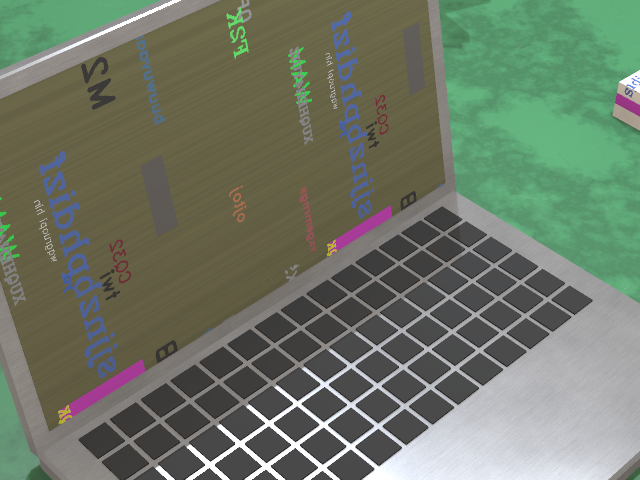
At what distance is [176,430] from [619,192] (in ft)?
1.083

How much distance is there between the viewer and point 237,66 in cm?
61.6

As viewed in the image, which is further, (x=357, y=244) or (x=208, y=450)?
(x=357, y=244)

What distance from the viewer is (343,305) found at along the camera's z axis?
0.685 meters

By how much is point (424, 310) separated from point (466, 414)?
76 mm

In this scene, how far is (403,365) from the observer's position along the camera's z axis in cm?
65.3

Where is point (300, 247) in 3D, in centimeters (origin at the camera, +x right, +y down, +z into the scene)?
(-1.1, 0.4, 68.6)

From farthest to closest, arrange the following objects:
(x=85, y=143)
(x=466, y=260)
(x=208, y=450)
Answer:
(x=466, y=260) → (x=208, y=450) → (x=85, y=143)

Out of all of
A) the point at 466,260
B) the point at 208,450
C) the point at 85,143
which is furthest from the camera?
the point at 466,260

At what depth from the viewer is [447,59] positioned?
2.945 ft

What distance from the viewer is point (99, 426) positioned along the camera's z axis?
0.618 m

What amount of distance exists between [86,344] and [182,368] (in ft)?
0.207

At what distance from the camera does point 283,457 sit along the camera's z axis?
23.79 inches

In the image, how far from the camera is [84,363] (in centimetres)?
60.7

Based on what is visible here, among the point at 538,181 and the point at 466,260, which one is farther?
the point at 538,181

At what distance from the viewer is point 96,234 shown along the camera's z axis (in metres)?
0.588

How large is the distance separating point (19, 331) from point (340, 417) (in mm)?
162

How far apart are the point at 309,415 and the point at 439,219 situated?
6.69 inches

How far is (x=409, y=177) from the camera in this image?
2.398ft

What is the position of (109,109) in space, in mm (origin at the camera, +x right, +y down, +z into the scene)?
(-95, -59, 572)

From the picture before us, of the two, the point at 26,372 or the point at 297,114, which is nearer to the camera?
the point at 26,372

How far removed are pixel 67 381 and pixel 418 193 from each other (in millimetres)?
245

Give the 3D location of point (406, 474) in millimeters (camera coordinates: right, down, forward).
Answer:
(41, 111, 599)
